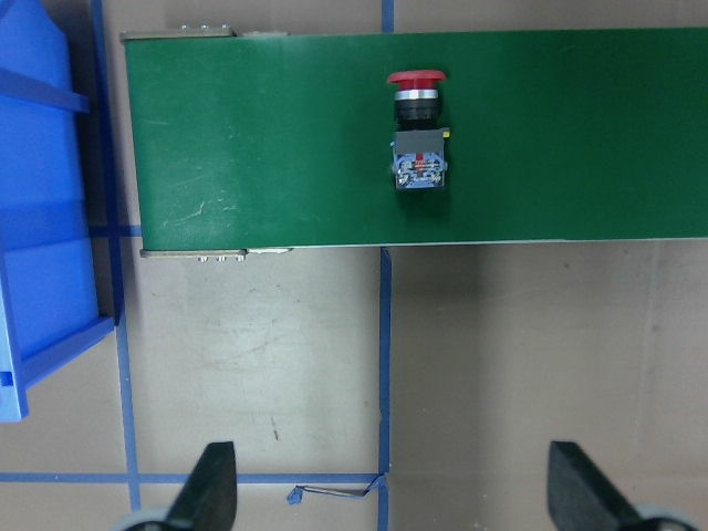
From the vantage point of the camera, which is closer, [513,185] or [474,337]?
[513,185]

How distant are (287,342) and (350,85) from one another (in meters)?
0.232

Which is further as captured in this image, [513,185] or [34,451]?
[34,451]

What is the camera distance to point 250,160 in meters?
0.375

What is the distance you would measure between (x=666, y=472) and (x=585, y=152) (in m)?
0.332

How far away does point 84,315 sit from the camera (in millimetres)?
438

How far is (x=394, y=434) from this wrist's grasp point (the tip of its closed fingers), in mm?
341

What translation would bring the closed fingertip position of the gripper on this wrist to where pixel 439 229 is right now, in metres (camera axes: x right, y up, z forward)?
(0.049, 0.086, 0.221)

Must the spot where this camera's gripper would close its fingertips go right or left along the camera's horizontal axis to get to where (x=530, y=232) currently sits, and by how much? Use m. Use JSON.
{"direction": "right", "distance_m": 0.117}

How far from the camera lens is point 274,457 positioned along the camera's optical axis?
49.0 cm

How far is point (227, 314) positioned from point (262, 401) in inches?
3.48

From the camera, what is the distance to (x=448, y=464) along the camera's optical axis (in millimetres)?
490

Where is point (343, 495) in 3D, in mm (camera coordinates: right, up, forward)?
(-13, -220, 495)

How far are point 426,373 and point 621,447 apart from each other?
7.91 inches

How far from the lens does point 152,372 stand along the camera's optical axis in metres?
0.476

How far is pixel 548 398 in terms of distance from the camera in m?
0.478

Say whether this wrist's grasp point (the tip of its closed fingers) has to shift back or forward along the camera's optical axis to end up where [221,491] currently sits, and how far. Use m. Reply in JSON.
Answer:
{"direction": "back", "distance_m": 0.030}

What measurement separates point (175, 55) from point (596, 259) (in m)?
0.381

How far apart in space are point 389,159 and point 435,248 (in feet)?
0.364

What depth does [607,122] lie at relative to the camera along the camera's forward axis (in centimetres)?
36.9

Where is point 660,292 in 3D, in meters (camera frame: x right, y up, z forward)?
(0.273, -0.022, 0.460)

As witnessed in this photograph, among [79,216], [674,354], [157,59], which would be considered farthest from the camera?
[674,354]

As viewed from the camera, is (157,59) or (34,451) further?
(34,451)

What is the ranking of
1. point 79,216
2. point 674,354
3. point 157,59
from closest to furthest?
point 157,59
point 79,216
point 674,354

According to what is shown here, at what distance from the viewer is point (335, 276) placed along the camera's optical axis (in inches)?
18.09

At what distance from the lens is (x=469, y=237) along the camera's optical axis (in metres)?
0.382

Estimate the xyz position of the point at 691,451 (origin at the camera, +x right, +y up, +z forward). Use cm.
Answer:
(32.0, -17.6, 48.7)
